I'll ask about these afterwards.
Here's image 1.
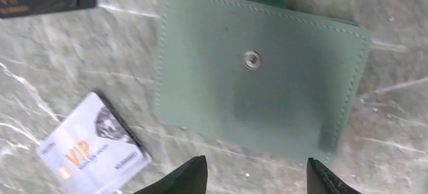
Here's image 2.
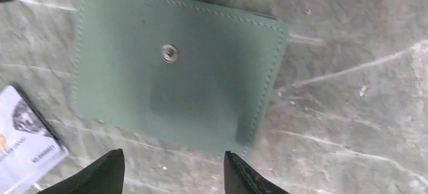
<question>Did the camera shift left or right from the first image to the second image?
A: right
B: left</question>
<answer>A</answer>
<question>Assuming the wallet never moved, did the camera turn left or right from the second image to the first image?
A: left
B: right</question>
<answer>A</answer>
